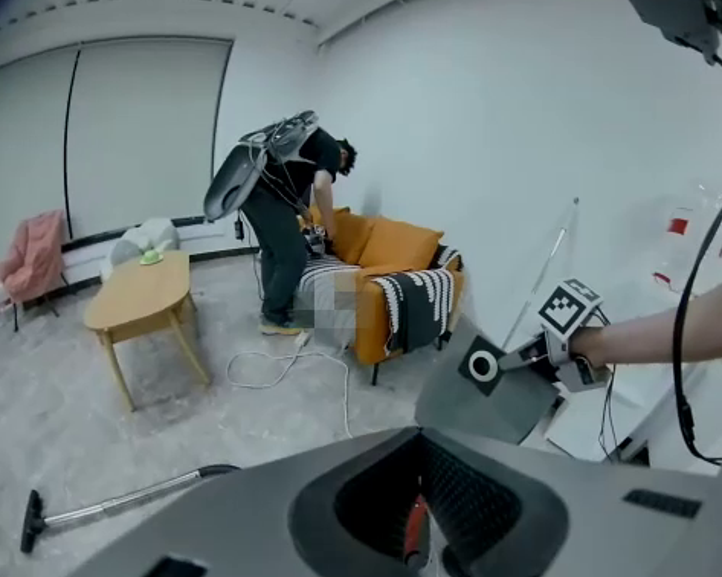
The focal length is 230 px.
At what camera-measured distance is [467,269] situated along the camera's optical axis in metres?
1.310

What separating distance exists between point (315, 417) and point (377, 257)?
972 mm

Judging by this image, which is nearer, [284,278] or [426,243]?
[426,243]

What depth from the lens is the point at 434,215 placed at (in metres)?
1.457

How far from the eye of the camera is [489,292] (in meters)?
1.209

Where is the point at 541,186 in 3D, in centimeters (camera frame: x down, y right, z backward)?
(-54.3, 85.9, -90.0)

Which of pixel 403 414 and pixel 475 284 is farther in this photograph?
pixel 475 284

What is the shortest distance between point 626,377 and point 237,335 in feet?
6.727

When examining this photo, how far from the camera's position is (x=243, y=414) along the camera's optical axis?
3.005 feet

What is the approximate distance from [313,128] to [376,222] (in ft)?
2.266

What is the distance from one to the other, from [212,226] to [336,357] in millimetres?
2408

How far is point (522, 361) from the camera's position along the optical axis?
295mm

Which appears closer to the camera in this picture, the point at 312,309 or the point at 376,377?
the point at 376,377

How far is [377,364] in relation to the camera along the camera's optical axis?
1.091 m

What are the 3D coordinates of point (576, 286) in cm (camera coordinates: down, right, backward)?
(-1.2, 29.6, -23.8)

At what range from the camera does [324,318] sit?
118.5 centimetres

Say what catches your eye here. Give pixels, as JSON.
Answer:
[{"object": "pale wooden table", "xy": [144, 293]}]

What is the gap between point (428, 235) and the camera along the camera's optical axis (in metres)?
1.249
